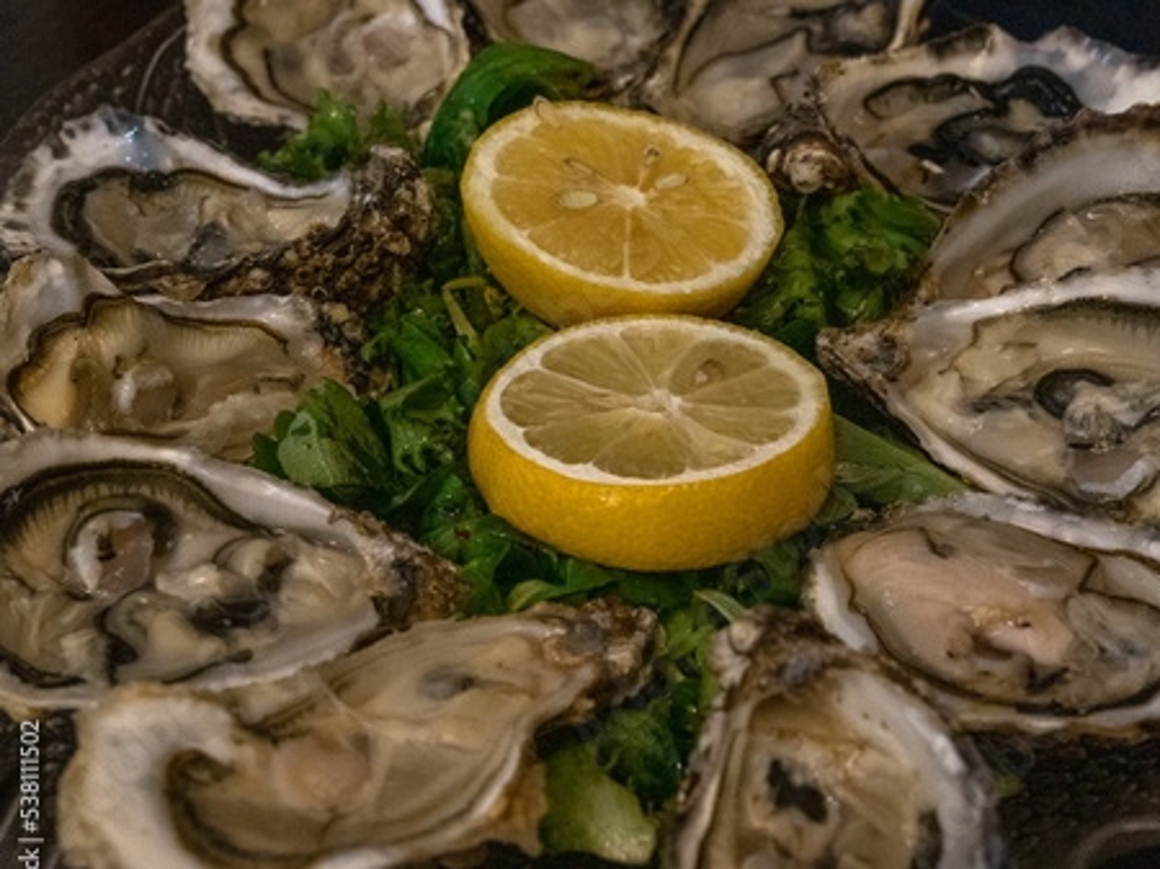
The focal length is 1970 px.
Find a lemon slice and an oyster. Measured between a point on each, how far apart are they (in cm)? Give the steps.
Lemon slice: pixel (653, 442), depth: about 34.8 cm
Oyster: pixel (338, 764), depth: about 30.4 cm
Difference in the image plane: about 7.0 cm
Depth difference = 34.8 - 30.4 = 4.4 cm
Distance = sqrt(difference in the image plane^2 + depth difference^2) = sqrt(7.0^2 + 4.4^2) = 8.3 cm
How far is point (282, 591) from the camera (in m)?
0.33
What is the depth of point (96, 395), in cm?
36.2
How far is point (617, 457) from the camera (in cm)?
34.4
